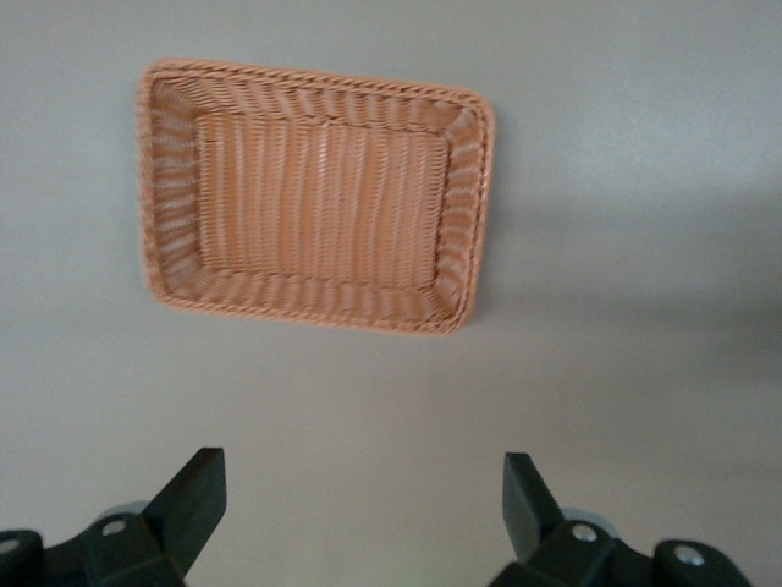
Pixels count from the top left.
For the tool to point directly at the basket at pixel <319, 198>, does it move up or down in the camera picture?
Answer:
up
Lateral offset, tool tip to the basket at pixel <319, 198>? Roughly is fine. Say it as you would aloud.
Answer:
seven centimetres left
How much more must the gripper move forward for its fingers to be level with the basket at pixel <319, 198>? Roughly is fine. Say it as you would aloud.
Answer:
thirty-eight centimetres
